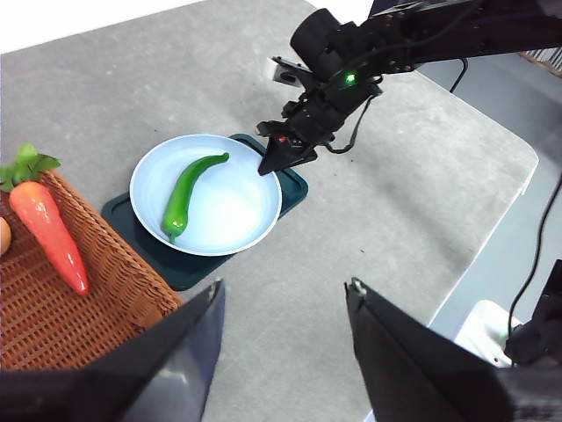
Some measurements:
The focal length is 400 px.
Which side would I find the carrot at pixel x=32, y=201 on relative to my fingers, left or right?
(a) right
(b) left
b

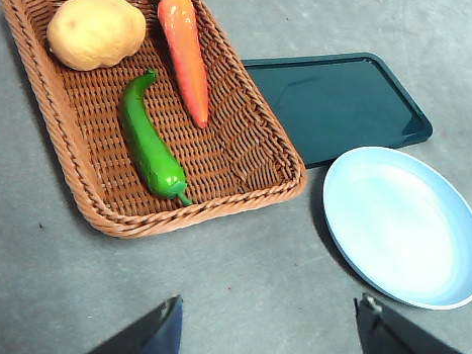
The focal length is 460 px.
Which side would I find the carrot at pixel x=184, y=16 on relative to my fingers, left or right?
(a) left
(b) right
a

